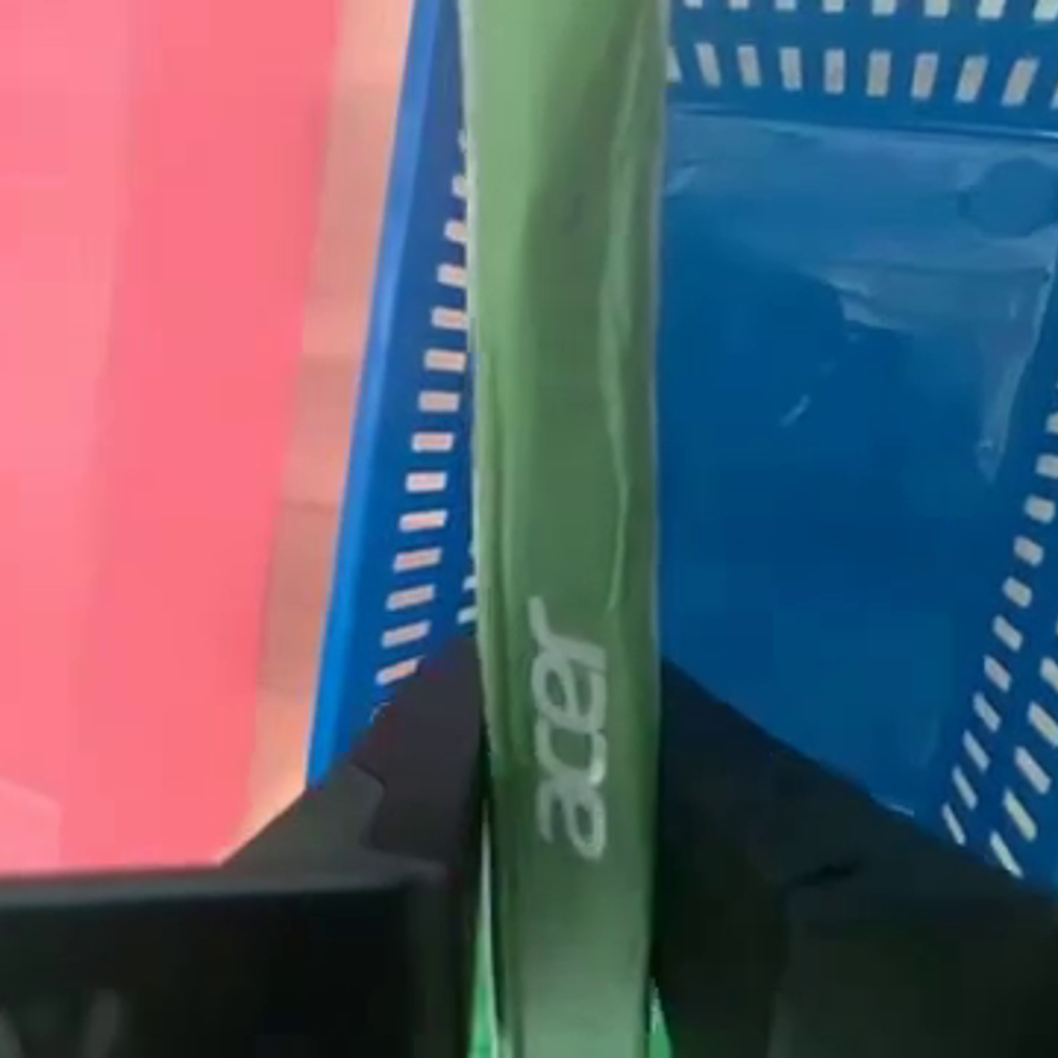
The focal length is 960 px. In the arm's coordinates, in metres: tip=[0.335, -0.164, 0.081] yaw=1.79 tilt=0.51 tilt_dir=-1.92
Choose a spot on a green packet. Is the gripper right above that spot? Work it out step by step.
Green packet: at (559, 589)
Going straight down, the gripper lands at: (735, 590)
Error right in the image ≈ 0.010 m, ignoring height (the point only appears left of the landing spot because of the viewpoint)
Error up in the image ≈ 0.017 m
Image right, in the arm's axes = (cos(yaw), sin(yaw)) = (cos(1.79), sin(1.79)) = (-0.217, 0.976)
Image up, in the arm's axes = (-sin(yaw), cos(yaw)) = (-0.976, -0.217)
Move = error right × image right + error up × image up = 0.010 × (-0.217, 0.976) + 0.017 × (-0.976, -0.217) = (-0.019, 0.006) m
Target = tip + move = (0.335, -0.164) + (-0.019, 0.006) = (0.316, -0.158) m
Length of the move = √((-0.019)² + 0.006²) = 0.01992 m
Lined up (within 0.02 m)? 0.01992 < 0.02, so yes
